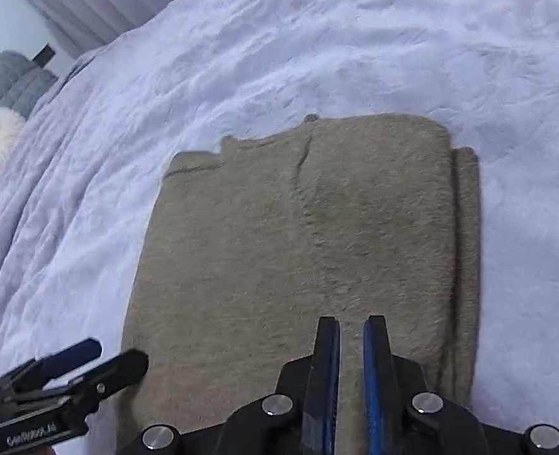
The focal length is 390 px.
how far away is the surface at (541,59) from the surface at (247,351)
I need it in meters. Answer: Roughly 0.240 m.
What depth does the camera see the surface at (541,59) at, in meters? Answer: The surface at (541,59) sits about 0.184 m away.
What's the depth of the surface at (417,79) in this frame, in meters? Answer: 0.242 m or so.
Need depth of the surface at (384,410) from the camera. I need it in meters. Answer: Close to 0.073 m.
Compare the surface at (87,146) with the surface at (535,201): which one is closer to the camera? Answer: Pretty sure it's the surface at (535,201).
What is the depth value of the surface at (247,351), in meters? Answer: Roughly 0.171 m.
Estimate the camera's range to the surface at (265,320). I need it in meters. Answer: I'd say 0.177 m.
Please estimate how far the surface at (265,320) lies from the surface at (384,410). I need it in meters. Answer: Estimated: 0.108 m.
